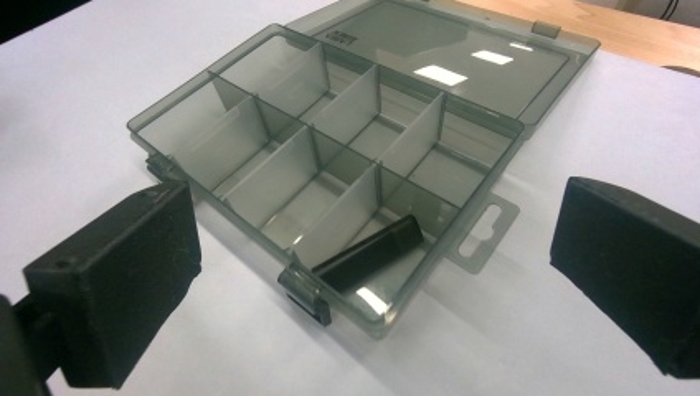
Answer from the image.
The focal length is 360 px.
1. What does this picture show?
It shows a robot gripper's view of a clear, divided plastic case on a white tabletop.
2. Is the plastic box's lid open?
Yes, it's open.
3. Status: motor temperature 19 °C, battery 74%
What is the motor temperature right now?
19 °C
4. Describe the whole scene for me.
An open, see-through grey plastic box with dividers sits on a white surface, and a dark stick-like object lies in one of its compartments. Two black gripper fingers reach in from the left and right sides. A strip of light wood shows in the top right corner.
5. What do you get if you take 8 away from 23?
15
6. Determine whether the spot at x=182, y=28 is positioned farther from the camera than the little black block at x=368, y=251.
Yes
